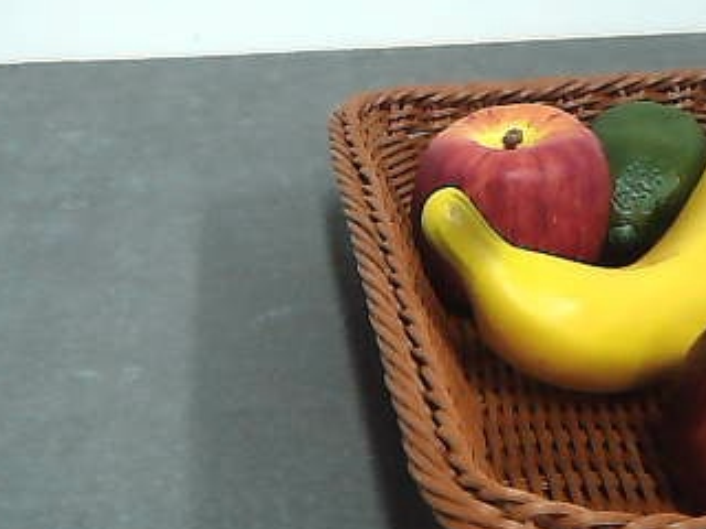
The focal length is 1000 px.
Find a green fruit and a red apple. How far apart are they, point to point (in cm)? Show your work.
Green fruit: at (654, 142), depth ≈ 38.0 cm
Red apple: at (526, 162), depth ≈ 33.5 cm
Gap across the image ≈ 6.3 cm
Depth gap = 38.0 - 33.5 = 4.5 cm
Total distance = √(gap across the image² + depth gap²) = √(6.3² + 4.5²) = 7.7 cm
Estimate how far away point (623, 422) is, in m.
0.318
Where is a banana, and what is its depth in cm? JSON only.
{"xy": [581, 327], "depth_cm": 29.6}
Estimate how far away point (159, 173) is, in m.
0.525
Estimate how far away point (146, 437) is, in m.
0.336
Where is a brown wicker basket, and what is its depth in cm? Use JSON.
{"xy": [537, 472], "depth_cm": 30.0}
